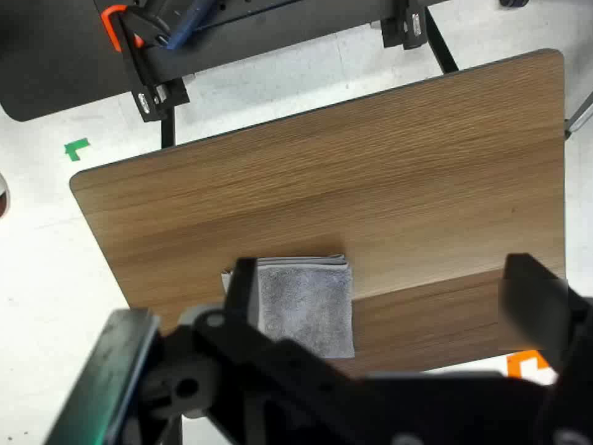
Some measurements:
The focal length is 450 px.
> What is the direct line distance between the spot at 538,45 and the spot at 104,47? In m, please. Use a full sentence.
The spot at 104,47 lies at a distance from the spot at 538,45 of about 1.15m.
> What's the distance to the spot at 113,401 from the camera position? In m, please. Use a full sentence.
The spot at 113,401 is at a depth of 0.09m.
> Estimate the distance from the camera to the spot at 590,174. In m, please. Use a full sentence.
The spot at 590,174 has a depth from the camera of 1.40m.
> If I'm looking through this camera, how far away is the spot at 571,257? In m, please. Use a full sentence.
The camera is separated from the spot at 571,257 by 1.53m.
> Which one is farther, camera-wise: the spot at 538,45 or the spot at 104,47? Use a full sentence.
Of the two, the spot at 538,45 and the spot at 104,47, the farther is the spot at 538,45.
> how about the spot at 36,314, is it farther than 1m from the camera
Yes
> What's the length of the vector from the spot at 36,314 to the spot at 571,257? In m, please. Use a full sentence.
The spot at 36,314 and the spot at 571,257 sit about 1.83m from each other.
